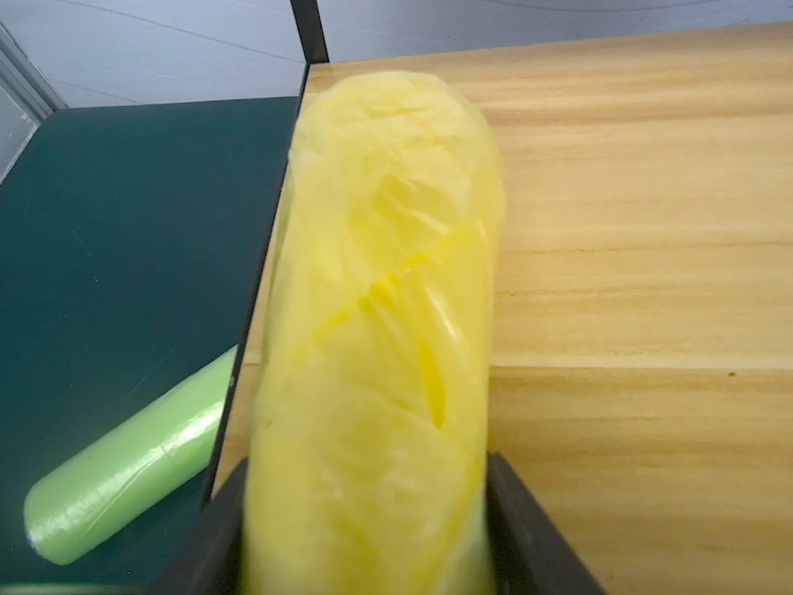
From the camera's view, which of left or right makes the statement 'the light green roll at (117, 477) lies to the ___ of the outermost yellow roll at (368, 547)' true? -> Left.
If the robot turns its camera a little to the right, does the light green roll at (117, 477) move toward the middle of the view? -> No.
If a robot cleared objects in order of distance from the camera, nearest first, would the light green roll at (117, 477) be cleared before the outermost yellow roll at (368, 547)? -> No.
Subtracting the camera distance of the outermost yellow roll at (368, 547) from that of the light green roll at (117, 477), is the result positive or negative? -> Positive.
